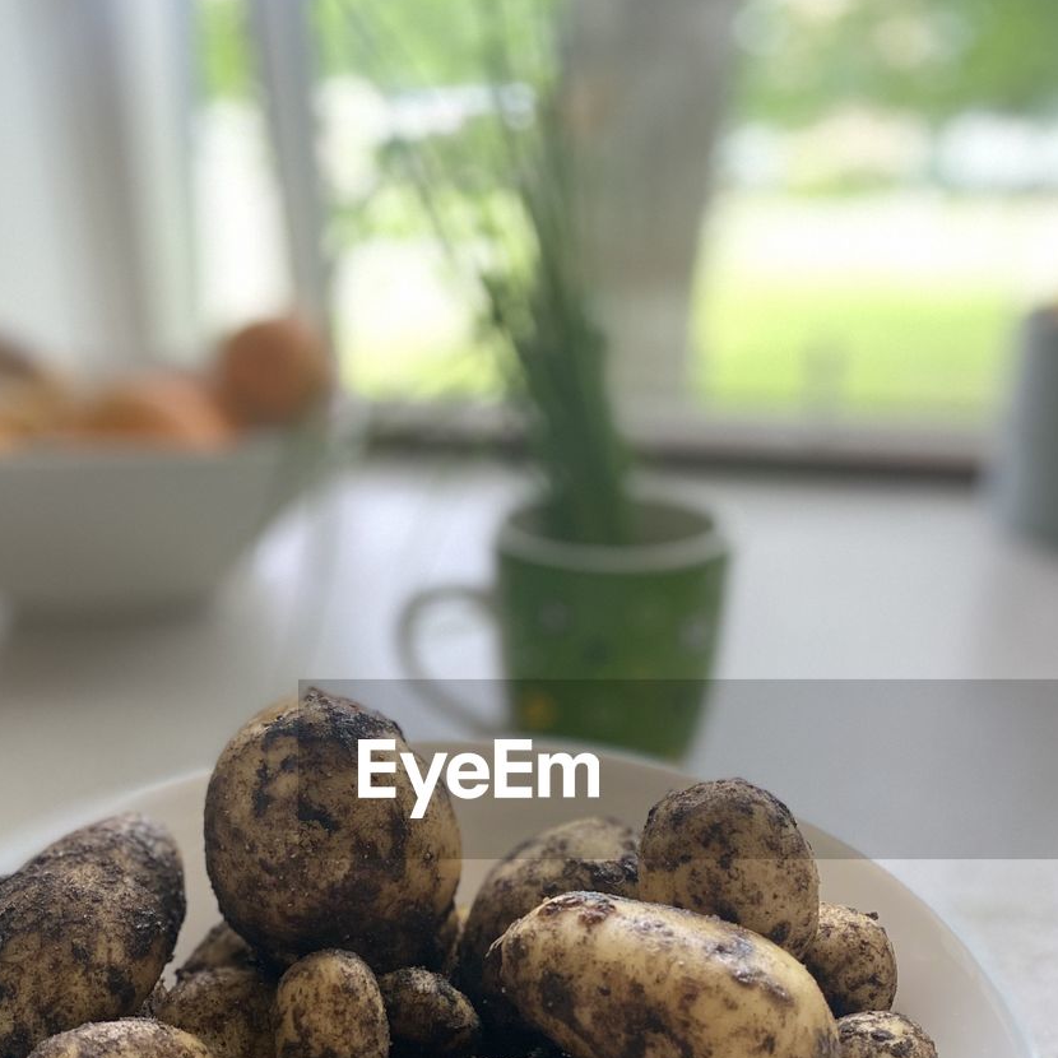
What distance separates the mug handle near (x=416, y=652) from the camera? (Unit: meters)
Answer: 0.821
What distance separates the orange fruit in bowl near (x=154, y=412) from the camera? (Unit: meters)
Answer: 0.870
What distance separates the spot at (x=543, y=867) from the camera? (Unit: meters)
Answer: 0.565
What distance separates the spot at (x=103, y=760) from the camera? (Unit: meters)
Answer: 0.816
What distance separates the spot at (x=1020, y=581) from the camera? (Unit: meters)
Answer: 0.975
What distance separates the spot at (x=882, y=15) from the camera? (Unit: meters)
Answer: 1.056
